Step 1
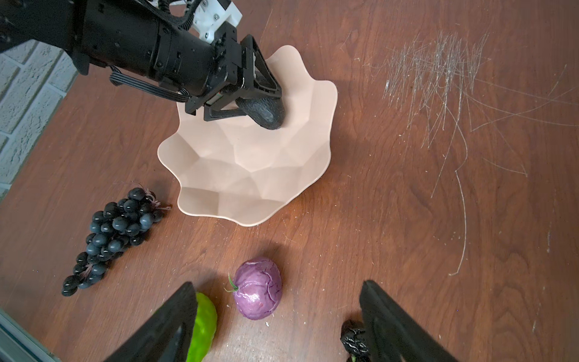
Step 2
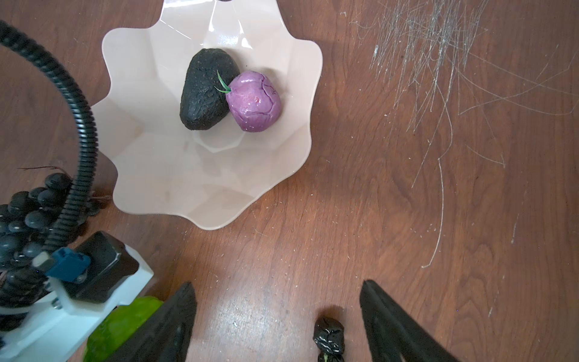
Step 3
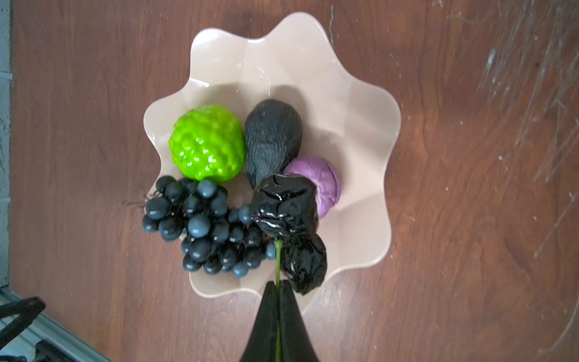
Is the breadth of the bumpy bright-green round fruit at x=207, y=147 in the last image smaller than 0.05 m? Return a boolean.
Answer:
false
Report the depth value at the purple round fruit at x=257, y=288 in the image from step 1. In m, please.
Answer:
It's roughly 0.219 m from the lens.
